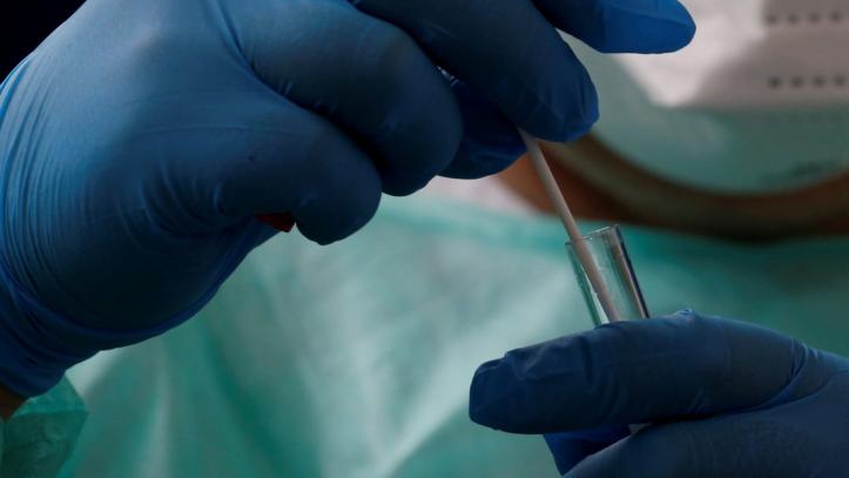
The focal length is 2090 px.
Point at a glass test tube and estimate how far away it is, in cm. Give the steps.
Location: (611, 277)
Endpoints: (594, 231), (625, 320)
Span in pixels = √((625 − 594)² + (320 − 231)²) = 94 px
True span ≈ 2.0 cm
Depth = focal length × true span ÷ span in pixels = 2090 × 2.0 ÷ 94 = 44.5 cm
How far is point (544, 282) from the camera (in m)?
0.606
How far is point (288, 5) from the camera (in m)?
0.430
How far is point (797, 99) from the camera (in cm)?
56.6
